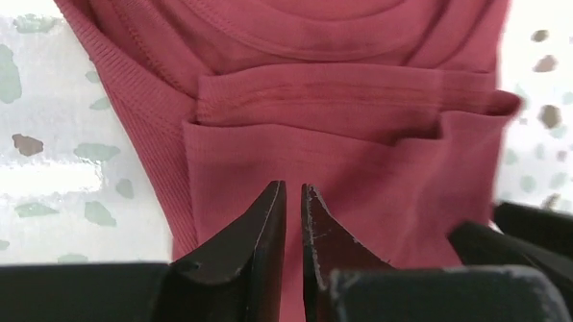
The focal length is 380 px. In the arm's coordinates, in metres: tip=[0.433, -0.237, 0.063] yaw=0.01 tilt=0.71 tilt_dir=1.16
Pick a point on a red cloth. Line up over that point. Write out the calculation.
Red cloth: at (212, 7)
Where the gripper would land: (272, 166)
Gap right in the image ≈ -0.024 m
Gap up in the image ≈ 0.072 m
Image right, in the arm's axes = (cos(yaw), sin(yaw)) = (cos(0.01), sin(0.01)) = (1.000, 0.010)
Image up, in the arm's axes = (-sin(yaw), cos(yaw)) = (-0.010, 1.000)
Move = gap right × image right + gap up × image up = -0.024 × (1.000, 0.010) + 0.072 × (-0.010, 1.000) = (-0.025, 0.072) m
Goal = tip + move = (0.433, -0.237) + (-0.025, 0.072) = (0.408, -0.165) m
Length of the move = √((-0.025)² + 0.072²) = 0.076 m
Already lined up (within 0.02 m)? 0.076 ≥ 0.02, so no
